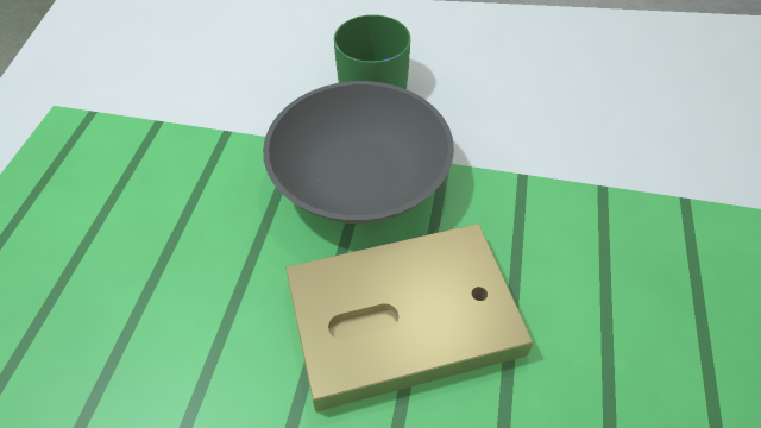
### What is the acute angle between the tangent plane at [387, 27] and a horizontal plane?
89°

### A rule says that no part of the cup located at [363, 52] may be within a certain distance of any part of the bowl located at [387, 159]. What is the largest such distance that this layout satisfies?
0.3 inches

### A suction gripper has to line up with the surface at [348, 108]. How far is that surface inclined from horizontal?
51°

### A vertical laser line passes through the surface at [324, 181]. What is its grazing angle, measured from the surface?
90°

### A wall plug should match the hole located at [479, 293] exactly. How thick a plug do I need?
0.3 inches

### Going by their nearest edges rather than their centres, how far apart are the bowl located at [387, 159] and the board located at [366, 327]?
0.5 inches

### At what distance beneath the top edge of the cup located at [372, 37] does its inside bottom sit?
1.3 inches

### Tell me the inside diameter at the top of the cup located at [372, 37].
1.7 inches

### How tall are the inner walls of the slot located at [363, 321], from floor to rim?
0.2 inches

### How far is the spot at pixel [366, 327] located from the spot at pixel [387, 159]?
4.1 inches

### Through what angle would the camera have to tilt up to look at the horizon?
53°

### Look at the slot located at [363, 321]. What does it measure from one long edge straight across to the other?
0.5 inches

